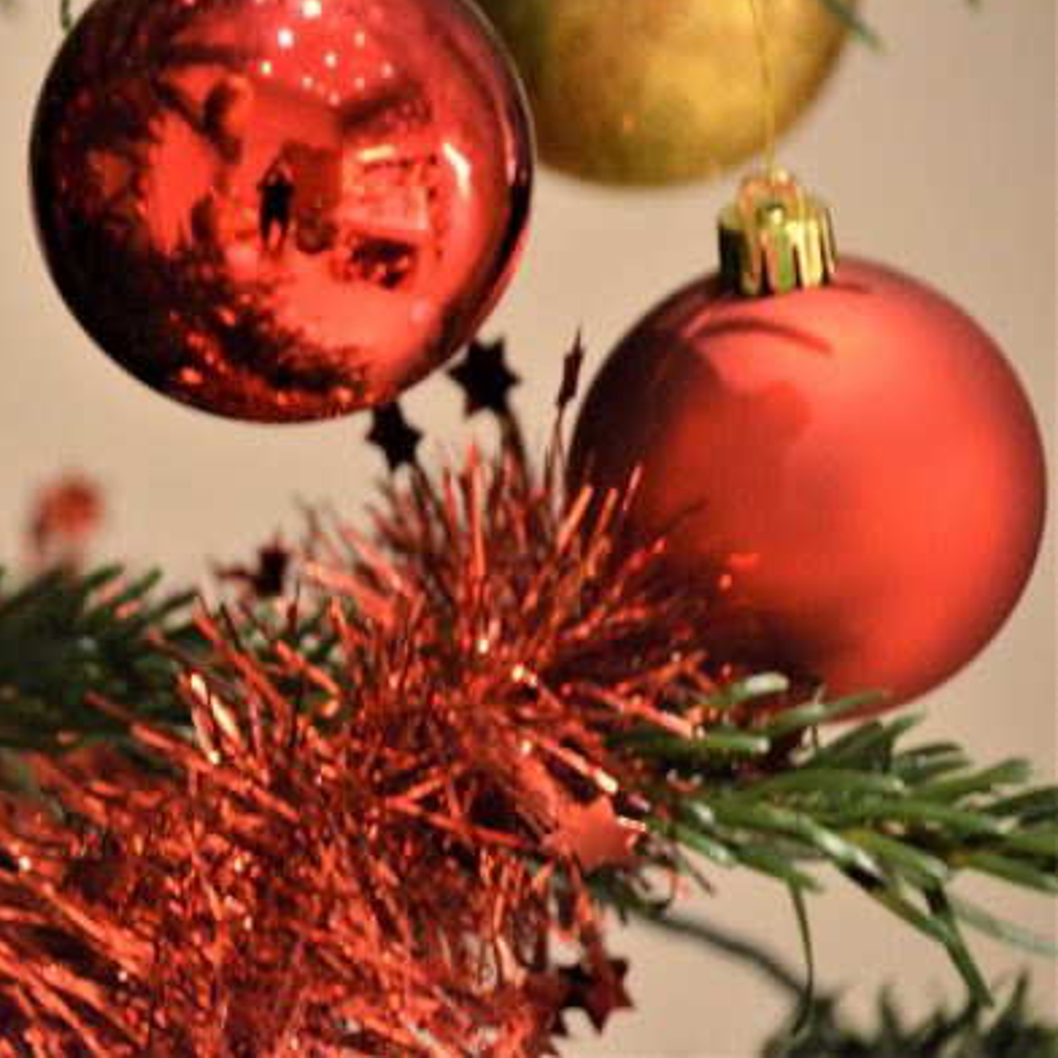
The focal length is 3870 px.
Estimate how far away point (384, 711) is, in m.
0.456
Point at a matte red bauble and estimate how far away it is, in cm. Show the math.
Location: (827, 470)
Edges: (627, 336), (1016, 600)
Size in pixels = sqrt((1016 - 627)^2 + (600 - 336)^2) = 470 px
Physical size ≈ 5.7 cm
Distance from the camera = focal length * physical size / size in pixels = 3870 * 5.7 / 470 = 46.9 cm
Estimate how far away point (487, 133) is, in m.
0.432
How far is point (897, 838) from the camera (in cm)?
46.2
